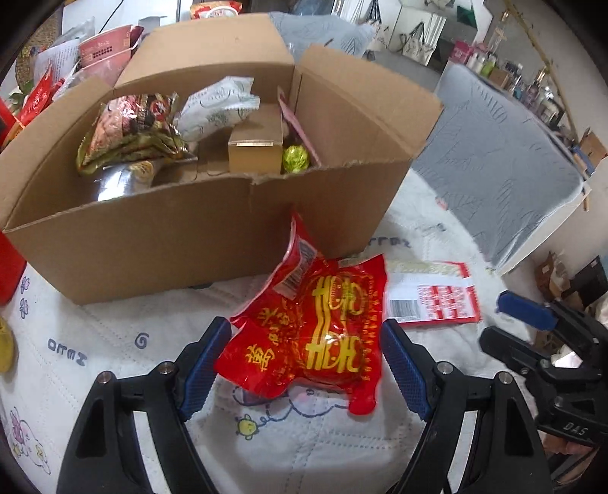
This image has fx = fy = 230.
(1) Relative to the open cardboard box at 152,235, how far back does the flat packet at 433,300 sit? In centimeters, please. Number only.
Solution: 7.3
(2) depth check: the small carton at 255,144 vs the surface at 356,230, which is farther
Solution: small carton at 255,144
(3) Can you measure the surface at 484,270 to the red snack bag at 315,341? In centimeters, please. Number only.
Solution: 20.9
